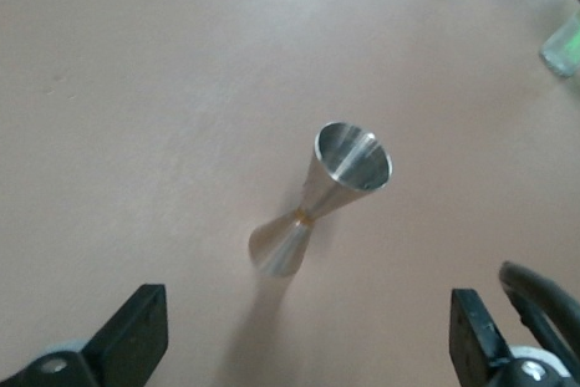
- The gripper needs to line up with the jigger seen at column 325, row 209; what side-to-side move does that take? (in mm) Return JSON. Use signs: + is right.
- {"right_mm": 2}
- Given the gripper's current pointing direction, how far ahead of the fingertips is the jigger seen at column 325, row 209? (in mm) Return JSON.
- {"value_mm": 127}
